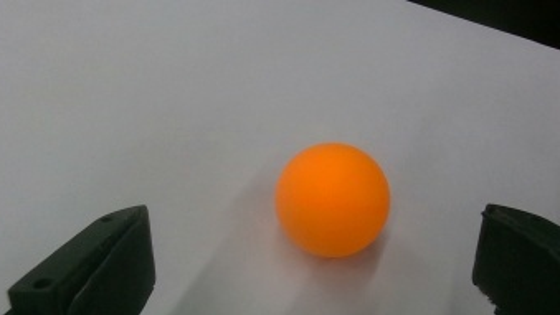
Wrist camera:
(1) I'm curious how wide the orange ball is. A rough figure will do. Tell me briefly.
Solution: The width across the orange ball works out to 0.04 meters.
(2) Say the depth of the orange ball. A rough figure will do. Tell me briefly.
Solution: The estimated depth of the orange ball from the camera is 0.11 meters.
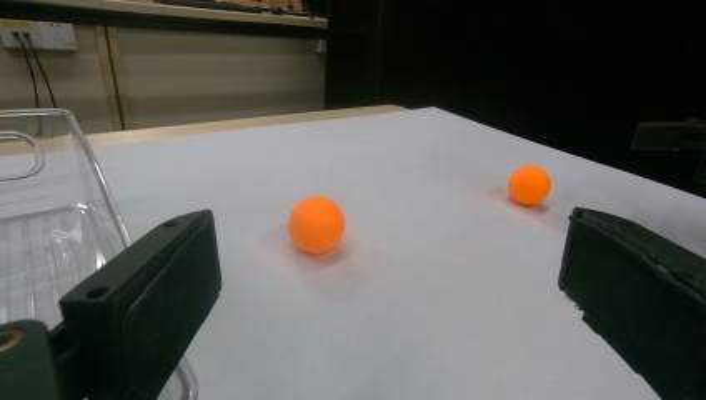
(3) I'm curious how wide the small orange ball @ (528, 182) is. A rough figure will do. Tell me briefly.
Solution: The width across the small orange ball @ (528, 182) works out to 0.04 meters.
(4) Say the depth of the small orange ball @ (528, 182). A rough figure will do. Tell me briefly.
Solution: The estimated depth of the small orange ball @ (528, 182) from the camera is 0.35 meters.
